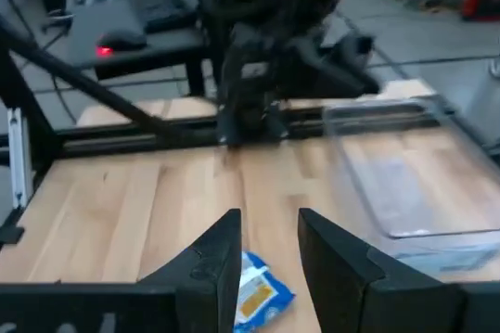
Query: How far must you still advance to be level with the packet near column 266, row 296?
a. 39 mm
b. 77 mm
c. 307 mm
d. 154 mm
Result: d
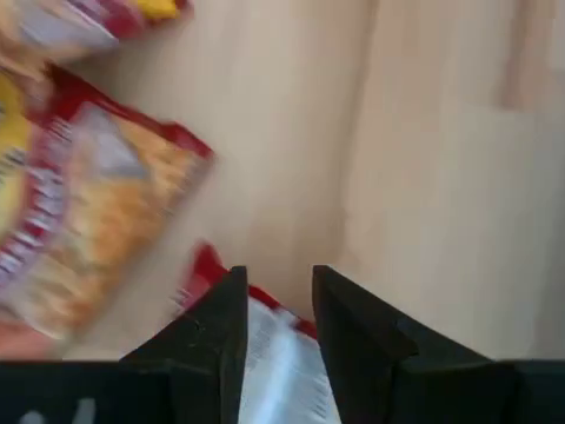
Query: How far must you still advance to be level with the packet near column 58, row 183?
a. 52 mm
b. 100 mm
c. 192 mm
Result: a
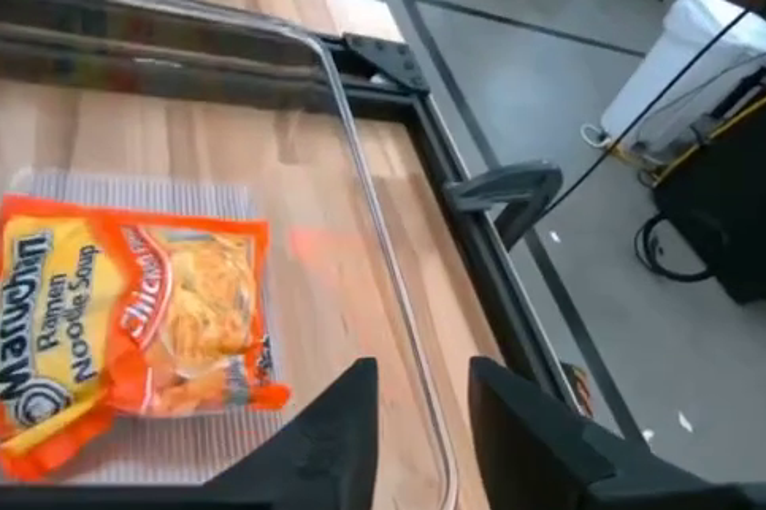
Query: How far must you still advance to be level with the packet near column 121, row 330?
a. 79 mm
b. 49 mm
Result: a
